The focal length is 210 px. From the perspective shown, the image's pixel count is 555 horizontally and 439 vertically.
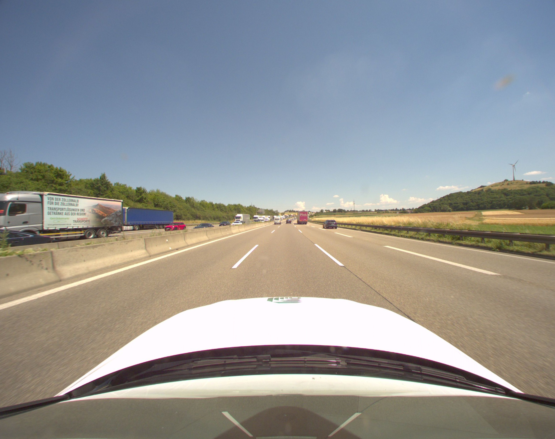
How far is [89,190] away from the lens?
46.9 meters

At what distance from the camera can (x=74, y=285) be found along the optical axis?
5.07 meters

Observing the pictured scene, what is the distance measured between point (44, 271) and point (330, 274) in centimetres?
720

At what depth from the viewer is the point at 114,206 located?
21913 mm

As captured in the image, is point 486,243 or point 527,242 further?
point 486,243

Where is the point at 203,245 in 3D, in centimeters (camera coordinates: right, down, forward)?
(-481, 165, 1282)

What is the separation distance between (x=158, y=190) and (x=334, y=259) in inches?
3395

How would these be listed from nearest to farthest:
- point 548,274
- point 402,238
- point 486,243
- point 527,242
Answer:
1. point 548,274
2. point 527,242
3. point 486,243
4. point 402,238

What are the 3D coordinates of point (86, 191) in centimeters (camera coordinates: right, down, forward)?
(-4369, -596, 4665)

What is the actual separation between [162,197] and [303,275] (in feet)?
250

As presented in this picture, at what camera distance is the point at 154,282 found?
520cm

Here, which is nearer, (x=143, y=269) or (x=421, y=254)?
(x=143, y=269)

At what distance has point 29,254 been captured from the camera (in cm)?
487

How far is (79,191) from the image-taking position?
4580 cm

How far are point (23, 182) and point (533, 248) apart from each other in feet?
187

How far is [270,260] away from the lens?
7941 millimetres

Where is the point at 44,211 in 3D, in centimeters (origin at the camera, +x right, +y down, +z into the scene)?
(-1779, -51, 1561)

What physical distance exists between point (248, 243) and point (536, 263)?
1235 cm

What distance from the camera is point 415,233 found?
1648cm

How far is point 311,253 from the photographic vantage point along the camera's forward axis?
9.32m

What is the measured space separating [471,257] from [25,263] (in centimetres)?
1352

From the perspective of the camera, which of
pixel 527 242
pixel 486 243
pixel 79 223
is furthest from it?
pixel 79 223

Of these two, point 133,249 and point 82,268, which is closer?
point 82,268
